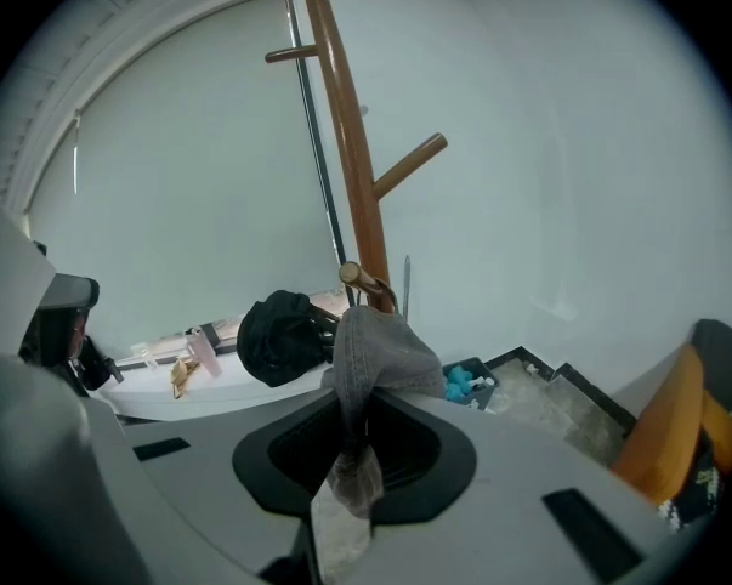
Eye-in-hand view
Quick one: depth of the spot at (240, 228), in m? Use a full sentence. The distance from the camera to the spot at (240, 228) is 0.685 metres.
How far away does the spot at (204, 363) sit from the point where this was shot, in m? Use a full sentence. Looking through the camera, the spot at (204, 363) is about 0.708 metres away.
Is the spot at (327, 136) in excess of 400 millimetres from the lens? yes
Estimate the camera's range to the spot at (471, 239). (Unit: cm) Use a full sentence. The spot at (471, 239) is at a depth of 62.7 centimetres.
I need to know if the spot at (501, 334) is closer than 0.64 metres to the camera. no
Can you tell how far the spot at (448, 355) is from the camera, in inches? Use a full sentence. From where the picture was taken, the spot at (448, 355) is about 32.2 inches away.
